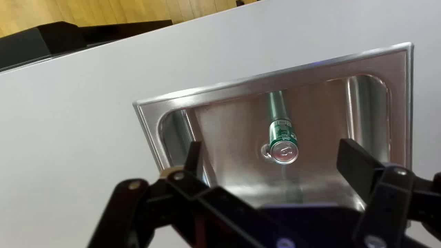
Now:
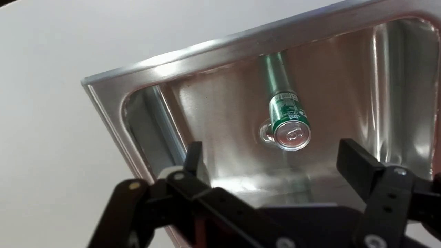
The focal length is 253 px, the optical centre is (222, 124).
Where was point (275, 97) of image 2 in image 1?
[273, 123]
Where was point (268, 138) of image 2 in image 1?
[268, 155]
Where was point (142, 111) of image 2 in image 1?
[172, 127]
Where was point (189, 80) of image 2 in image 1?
[208, 106]
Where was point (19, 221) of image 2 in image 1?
[61, 211]
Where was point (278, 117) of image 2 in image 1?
[274, 138]
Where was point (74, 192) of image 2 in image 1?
[111, 188]
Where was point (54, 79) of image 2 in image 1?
[112, 100]
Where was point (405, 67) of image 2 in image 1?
[370, 106]
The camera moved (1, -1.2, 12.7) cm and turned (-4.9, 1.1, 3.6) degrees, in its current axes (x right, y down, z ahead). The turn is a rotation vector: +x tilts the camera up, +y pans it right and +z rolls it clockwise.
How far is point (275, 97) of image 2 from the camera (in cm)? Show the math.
Same point in image 1: (273, 123)
Lens distortion: small
Without the rotation = (273, 123) rotated by (4.9, -1.1, -3.6) degrees = (267, 98)
Disparity in x = 267 - 275 = -8 px, too small to triangulate
Depth by eye ~ 42.8 cm
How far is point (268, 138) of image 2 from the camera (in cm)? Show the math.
Same point in image 1: (268, 155)
Lens distortion: small
Without the rotation = (268, 155) rotated by (4.9, -1.1, -3.6) degrees = (264, 130)
Disparity in y = 130 - 138 = -8 px, too small to triangulate
Depth by eye ~ 47.4 cm
